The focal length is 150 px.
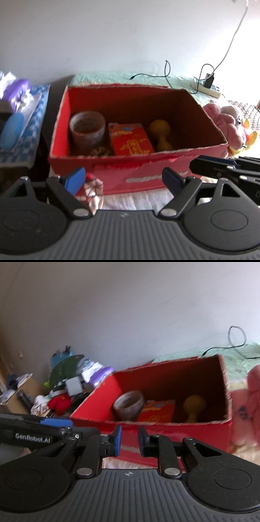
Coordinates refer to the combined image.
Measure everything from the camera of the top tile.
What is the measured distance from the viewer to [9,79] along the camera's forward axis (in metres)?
0.428

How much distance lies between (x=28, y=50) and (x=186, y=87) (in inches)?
31.26

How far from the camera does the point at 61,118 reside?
0.243m

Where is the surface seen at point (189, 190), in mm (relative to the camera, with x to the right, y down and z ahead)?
(36, 36, 79)

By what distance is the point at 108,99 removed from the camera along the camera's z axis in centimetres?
34.1

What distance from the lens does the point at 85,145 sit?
0.314m

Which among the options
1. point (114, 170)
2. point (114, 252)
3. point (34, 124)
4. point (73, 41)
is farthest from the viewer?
point (73, 41)

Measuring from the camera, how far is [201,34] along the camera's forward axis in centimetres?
61.4

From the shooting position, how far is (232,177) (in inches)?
4.19

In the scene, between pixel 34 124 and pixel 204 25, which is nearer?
pixel 34 124

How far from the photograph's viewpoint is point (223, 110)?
1.225ft

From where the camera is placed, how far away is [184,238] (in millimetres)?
40

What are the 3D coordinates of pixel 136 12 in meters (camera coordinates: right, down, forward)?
(0.033, -0.517, 0.506)

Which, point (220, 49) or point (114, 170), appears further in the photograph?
point (220, 49)

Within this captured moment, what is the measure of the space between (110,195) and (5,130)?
1.132 feet

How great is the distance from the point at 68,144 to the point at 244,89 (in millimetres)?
1324

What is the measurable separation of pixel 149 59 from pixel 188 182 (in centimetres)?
70.8
